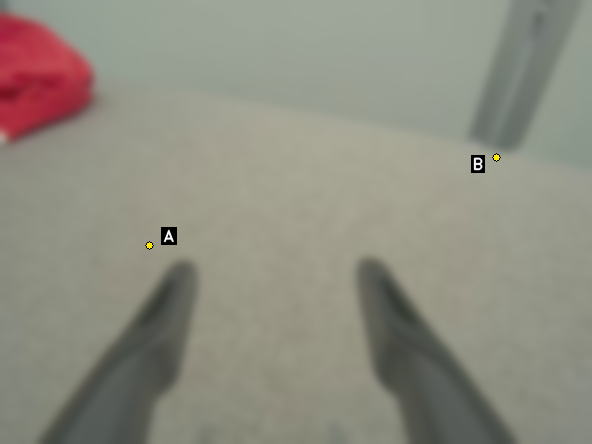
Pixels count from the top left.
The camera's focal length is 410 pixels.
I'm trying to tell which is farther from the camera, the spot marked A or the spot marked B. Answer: the spot marked B
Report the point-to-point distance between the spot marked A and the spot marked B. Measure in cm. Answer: 28.1 centimetres
